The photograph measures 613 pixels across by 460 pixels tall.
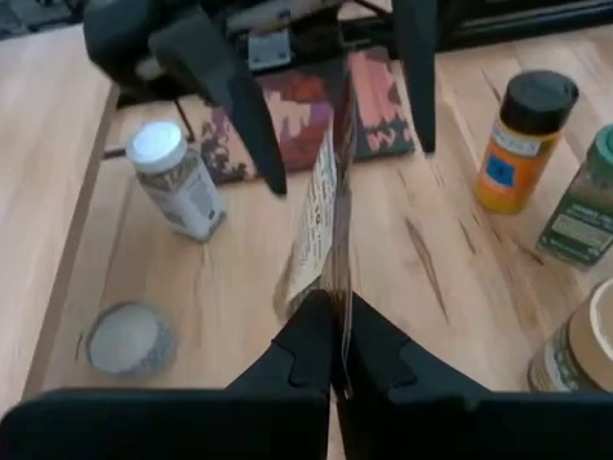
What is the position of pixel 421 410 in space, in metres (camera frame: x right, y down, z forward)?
(0.013, 0.020, 0.047)

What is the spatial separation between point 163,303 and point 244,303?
0.238 ft

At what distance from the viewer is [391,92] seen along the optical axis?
0.447 metres

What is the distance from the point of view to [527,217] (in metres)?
0.357

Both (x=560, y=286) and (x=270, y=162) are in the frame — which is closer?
(x=270, y=162)

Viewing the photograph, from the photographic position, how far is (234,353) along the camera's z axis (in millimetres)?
321

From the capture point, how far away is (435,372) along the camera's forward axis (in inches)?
2.47

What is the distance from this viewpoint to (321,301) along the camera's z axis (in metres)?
0.094

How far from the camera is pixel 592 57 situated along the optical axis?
0.460 metres

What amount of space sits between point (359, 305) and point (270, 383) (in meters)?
0.038

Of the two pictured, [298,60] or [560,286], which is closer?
[560,286]

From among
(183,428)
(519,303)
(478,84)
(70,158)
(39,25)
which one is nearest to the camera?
(183,428)

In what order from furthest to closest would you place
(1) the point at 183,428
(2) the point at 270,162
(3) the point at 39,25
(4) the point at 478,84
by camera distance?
1. (3) the point at 39,25
2. (4) the point at 478,84
3. (2) the point at 270,162
4. (1) the point at 183,428

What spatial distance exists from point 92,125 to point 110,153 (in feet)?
0.736

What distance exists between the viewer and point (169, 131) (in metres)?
0.318

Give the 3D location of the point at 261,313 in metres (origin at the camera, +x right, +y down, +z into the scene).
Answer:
(-0.037, 0.068, 0.338)

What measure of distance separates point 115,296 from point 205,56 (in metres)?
0.270

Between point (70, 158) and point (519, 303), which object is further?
point (519, 303)

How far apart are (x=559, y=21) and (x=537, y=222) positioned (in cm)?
28.2

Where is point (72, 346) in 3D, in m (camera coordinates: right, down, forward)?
(-0.196, 0.098, 0.342)

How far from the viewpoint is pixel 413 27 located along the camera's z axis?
0.496ft

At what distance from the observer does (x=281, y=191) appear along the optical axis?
0.550 ft

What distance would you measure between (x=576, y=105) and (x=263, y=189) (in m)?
0.322
